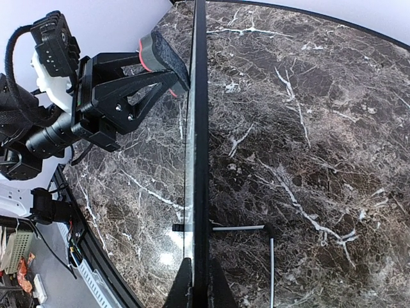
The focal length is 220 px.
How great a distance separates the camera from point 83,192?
55.0 centimetres

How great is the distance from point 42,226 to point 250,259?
0.74m

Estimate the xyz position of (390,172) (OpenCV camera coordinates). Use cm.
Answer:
(28.0, 2.6, 23.6)

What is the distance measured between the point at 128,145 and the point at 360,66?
521mm

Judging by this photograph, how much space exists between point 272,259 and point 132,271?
283 millimetres

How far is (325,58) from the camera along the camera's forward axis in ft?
1.09

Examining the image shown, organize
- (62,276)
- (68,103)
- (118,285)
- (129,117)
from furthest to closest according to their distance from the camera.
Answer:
(62,276) > (118,285) > (129,117) > (68,103)

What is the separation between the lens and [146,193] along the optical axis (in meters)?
0.44

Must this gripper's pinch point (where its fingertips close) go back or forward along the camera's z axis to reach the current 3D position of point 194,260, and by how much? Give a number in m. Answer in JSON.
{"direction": "back", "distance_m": 0.021}

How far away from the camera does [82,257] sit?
1.579 feet

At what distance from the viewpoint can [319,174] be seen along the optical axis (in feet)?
0.96

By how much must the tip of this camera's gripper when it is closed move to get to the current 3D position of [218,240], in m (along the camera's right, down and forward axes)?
(0.030, 0.087, 0.244)

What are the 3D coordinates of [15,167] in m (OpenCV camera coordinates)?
(-0.248, 0.018, 0.223)

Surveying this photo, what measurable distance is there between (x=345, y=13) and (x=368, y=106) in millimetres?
226

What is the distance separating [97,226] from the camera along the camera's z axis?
0.48 meters

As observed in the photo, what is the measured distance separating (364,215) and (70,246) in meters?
0.68

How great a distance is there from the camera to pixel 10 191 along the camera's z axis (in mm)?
373

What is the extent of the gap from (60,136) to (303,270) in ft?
1.18

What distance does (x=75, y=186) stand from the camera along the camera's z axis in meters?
0.58

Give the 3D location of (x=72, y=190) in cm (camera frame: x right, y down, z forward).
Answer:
(-38.1, 10.8, 58.0)

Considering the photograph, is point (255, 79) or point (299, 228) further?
point (255, 79)

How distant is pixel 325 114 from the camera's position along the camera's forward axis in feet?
1.02

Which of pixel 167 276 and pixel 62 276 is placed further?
pixel 62 276

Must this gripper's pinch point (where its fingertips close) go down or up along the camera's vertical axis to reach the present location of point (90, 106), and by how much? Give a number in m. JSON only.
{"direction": "up", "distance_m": 0.094}

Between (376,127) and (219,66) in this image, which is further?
(219,66)

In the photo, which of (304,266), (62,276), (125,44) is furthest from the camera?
(125,44)

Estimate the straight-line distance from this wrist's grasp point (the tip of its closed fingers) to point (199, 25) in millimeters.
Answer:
127
